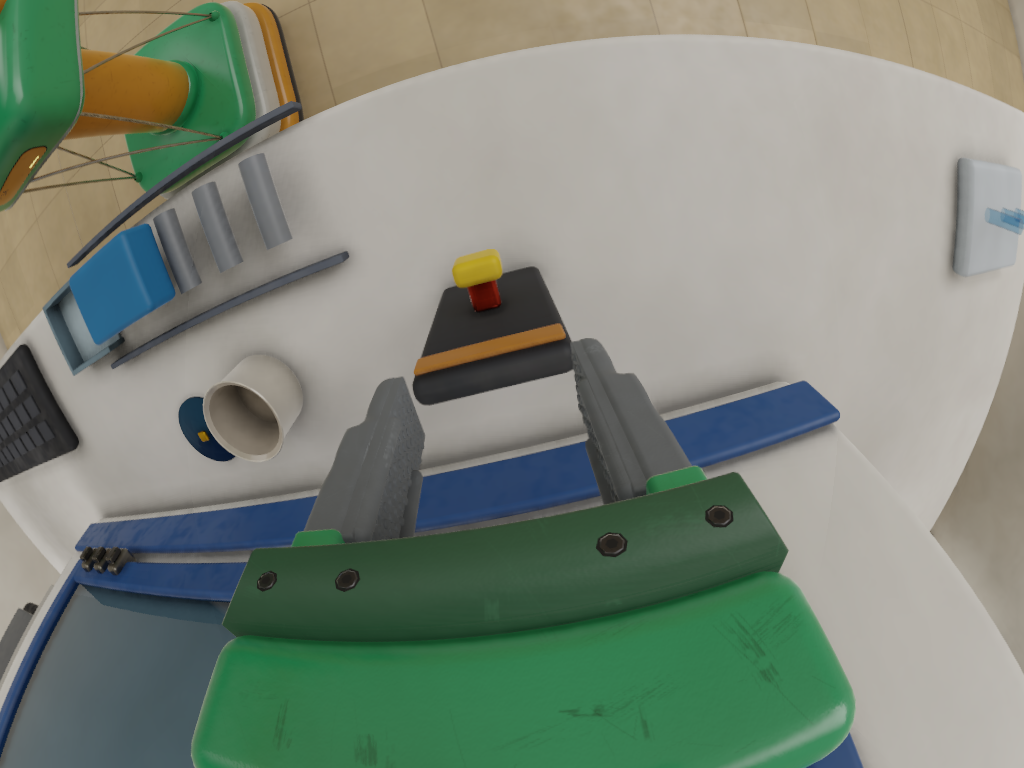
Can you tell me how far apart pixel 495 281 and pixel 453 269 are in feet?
0.108

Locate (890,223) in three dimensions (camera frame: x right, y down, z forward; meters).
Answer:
(0.522, -0.221, 0.375)

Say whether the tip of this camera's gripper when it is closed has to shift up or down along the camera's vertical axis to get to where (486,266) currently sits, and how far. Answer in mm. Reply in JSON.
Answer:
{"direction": "up", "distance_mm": 86}

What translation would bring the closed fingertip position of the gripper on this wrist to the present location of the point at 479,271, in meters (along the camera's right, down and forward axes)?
(-0.016, -0.082, 0.134)

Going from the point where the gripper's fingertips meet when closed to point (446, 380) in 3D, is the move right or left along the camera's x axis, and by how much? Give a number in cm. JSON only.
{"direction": "left", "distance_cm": 3.1}

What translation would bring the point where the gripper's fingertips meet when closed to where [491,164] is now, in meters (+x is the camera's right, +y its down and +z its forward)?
(-0.012, -0.208, 0.199)

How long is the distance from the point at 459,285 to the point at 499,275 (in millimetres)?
30

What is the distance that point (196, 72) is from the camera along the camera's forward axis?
0.545 metres

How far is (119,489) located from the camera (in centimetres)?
54.1

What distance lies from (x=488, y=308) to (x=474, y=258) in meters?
0.040

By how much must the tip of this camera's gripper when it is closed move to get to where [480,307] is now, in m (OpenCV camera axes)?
(-0.017, -0.060, 0.154)

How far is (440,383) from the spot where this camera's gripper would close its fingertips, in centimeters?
9.1

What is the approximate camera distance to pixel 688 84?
12.28 inches

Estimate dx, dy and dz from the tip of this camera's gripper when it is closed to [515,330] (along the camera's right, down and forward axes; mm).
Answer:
(9, -37, 112)

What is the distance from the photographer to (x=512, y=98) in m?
0.321

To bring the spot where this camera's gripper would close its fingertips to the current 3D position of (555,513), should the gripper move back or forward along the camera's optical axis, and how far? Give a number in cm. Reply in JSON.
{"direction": "forward", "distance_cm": 23.7}

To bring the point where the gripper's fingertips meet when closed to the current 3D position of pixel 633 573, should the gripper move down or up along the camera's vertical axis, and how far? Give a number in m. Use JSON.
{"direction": "down", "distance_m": 0.024}

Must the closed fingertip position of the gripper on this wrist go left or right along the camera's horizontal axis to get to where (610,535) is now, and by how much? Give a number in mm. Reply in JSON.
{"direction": "right", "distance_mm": 22}

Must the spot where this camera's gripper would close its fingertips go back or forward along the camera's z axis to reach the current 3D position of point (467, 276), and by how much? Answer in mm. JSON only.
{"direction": "forward", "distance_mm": 135}

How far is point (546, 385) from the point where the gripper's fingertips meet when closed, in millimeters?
322
